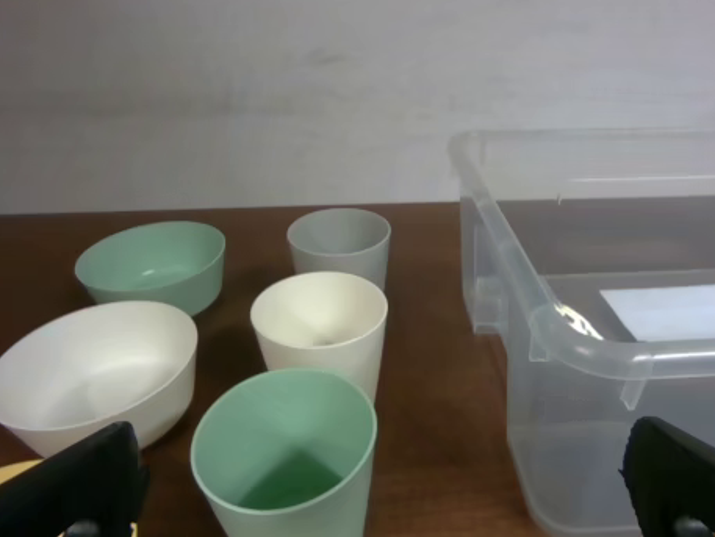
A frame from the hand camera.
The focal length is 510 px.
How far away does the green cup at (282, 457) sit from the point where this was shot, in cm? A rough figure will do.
Depth: 27 centimetres.
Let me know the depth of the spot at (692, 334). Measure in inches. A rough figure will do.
Close to 15 inches.
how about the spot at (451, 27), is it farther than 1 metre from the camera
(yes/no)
No.
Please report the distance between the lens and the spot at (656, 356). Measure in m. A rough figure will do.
About 0.16 metres.
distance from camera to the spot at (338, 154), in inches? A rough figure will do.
About 23 inches.
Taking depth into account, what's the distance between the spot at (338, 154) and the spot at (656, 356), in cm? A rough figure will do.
Approximately 48 centimetres.
